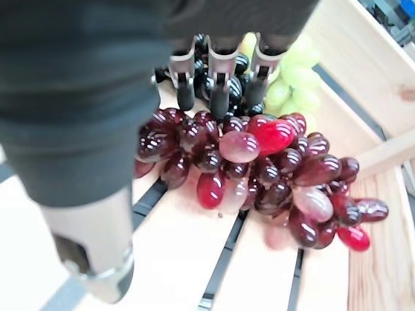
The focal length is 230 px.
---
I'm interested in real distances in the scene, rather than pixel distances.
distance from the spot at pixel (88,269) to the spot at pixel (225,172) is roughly 131 mm
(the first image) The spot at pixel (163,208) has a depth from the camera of 180 mm.
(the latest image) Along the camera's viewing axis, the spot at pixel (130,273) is 81 mm out.
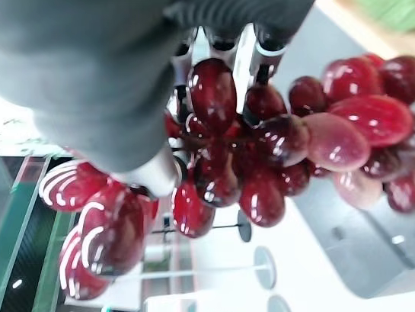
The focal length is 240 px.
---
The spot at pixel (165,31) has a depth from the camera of 57 mm.
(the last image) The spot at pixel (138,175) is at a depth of 86 mm.
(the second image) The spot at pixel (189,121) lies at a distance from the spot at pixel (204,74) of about 26 mm.
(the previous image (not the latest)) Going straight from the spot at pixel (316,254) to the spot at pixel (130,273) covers 222 mm.
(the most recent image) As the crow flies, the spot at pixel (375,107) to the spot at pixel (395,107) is 8 mm.
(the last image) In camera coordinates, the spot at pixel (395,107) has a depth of 119 mm.
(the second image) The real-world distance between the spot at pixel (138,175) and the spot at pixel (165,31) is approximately 49 mm.
